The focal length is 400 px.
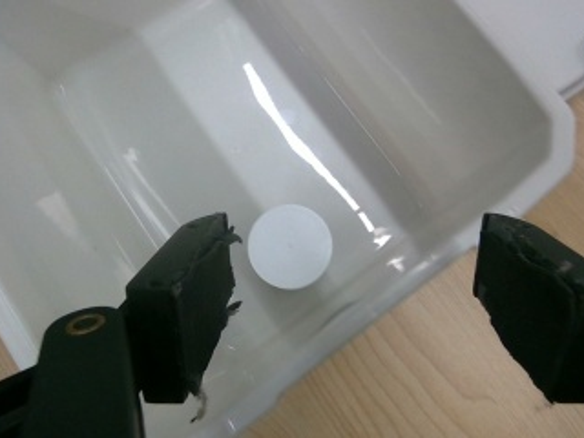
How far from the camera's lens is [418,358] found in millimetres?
227

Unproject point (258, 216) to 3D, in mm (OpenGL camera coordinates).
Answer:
(-20, 2, -245)

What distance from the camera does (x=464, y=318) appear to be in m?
0.229

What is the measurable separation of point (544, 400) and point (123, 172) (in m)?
0.288

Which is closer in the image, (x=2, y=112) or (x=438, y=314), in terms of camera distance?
(x=2, y=112)

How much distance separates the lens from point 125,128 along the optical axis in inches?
10.29

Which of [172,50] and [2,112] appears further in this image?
[172,50]

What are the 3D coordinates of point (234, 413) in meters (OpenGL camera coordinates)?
(-0.016, -0.056, -0.116)

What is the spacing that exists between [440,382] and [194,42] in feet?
0.867

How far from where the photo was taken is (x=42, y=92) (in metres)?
0.256

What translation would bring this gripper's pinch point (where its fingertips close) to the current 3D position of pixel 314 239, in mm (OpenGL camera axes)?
(-6, -4, -79)

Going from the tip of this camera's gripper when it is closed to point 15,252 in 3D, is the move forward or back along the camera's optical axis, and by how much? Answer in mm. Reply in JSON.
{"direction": "forward", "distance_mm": 41}

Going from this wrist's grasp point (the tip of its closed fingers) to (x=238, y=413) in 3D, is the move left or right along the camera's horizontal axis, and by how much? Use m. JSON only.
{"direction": "left", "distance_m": 0.033}

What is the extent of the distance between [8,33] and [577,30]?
331 mm

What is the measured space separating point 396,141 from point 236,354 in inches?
6.37

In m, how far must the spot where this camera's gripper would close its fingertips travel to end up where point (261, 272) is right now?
0.086

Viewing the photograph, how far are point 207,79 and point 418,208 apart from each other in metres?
0.160

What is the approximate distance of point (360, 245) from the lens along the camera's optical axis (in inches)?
9.37

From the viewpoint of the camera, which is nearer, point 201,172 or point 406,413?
point 406,413

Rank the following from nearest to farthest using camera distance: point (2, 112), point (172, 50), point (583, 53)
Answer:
1. point (2, 112)
2. point (583, 53)
3. point (172, 50)

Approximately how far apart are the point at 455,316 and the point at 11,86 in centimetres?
27.9

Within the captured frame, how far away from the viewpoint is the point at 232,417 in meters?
0.115

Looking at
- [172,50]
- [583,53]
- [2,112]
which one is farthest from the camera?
[172,50]

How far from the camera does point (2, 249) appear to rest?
147 millimetres

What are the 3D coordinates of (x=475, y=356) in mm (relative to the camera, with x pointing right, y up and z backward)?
(108, -81, -225)

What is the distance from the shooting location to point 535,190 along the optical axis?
121mm

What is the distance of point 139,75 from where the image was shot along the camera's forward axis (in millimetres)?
267
